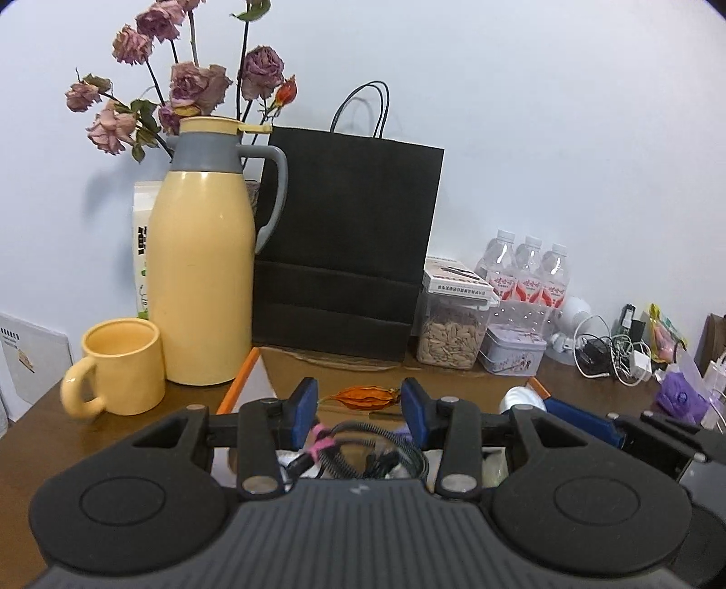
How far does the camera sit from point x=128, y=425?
10.9 inches
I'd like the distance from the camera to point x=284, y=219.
18.6 inches
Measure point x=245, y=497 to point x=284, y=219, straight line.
18.0 inches
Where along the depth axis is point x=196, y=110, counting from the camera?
12.9 inches
